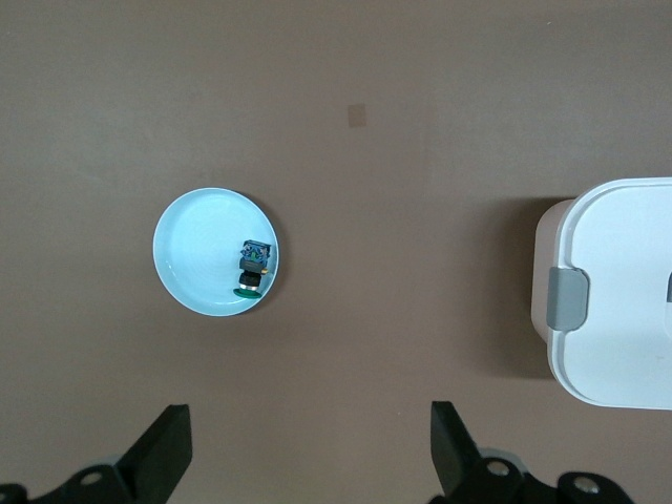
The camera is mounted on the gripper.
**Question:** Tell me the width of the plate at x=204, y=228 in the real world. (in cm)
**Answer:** 18.5 centimetres

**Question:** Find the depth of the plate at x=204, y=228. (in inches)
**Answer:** 23.3 inches

